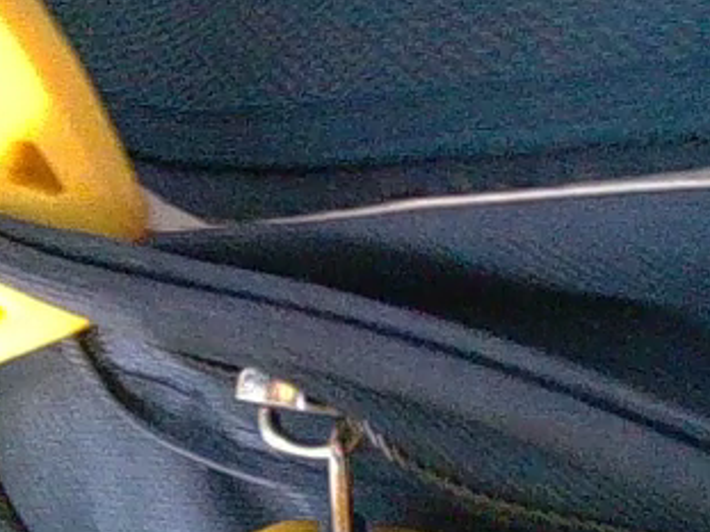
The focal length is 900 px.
The estimated depth of pixel 67,108 from the camera is nine centimetres.
The distance from pixel 106,377 to pixel 441,229 is four centimetres.
The estimated distance from pixel 229,469 to pixel 386,343 is three centimetres.
Pixel 373,485 and pixel 67,108 are five centimetres apart.
Pixel 441,229 has a depth from the camera of ten centimetres.
Relative to the camera, pixel 485,368 sits at a depth of eight centimetres.
From the viewpoint of this photo, pixel 386,343 is eight centimetres away.
